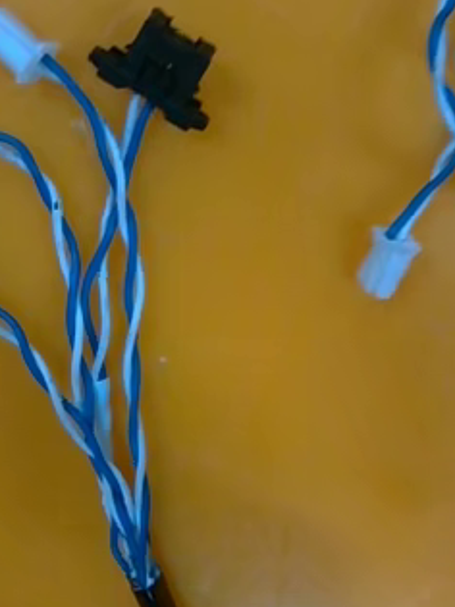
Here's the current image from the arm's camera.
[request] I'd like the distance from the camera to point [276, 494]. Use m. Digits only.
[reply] 0.115
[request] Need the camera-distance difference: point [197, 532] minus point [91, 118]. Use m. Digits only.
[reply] 0.021
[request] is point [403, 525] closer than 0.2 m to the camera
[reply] yes
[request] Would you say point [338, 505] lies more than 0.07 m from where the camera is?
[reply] yes
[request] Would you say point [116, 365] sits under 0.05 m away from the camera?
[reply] no
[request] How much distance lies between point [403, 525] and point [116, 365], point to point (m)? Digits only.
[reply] 0.051
